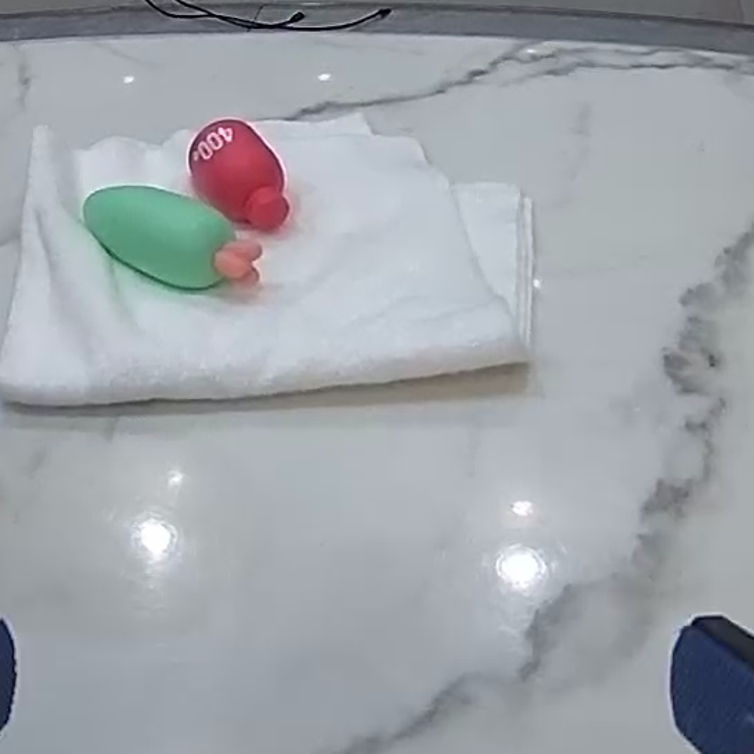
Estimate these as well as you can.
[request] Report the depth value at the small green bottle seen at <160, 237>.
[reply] about 12.0in
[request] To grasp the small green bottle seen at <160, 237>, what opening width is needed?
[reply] about 1.0in
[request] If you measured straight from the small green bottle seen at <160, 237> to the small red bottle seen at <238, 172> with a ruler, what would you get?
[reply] about 1.5in
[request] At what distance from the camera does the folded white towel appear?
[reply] about 12.0in
